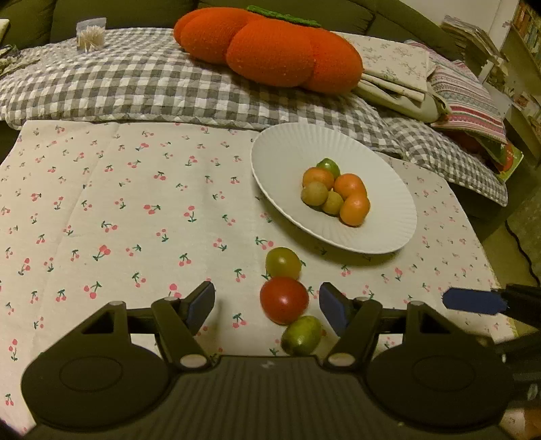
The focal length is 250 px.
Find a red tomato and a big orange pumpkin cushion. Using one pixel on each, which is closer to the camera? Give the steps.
Red tomato: at (282, 297), depth ~ 18.1 cm
Big orange pumpkin cushion: at (275, 52), depth ~ 28.9 cm
Comparison: 18.1 < 28.9
Answer: red tomato
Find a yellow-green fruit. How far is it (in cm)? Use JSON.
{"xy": [314, 194], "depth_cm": 25.8}
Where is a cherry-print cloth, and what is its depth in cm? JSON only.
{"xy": [136, 213], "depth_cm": 22.2}
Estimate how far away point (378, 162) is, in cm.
33.1
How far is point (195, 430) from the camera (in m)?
0.037
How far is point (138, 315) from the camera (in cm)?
8.7
